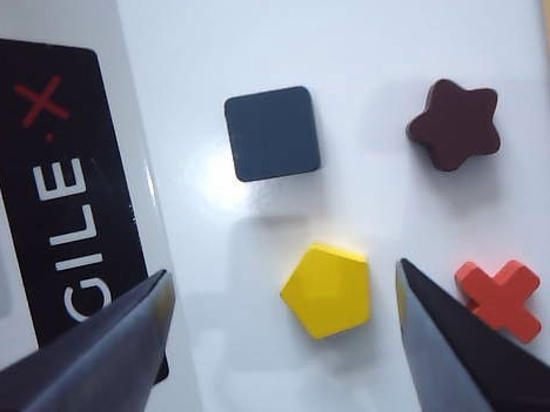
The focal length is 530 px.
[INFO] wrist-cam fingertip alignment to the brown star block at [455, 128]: 5.9cm to the right, 1.8cm up
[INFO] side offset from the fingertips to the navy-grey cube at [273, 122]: 0.7cm to the left
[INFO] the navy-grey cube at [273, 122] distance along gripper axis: 7.3cm
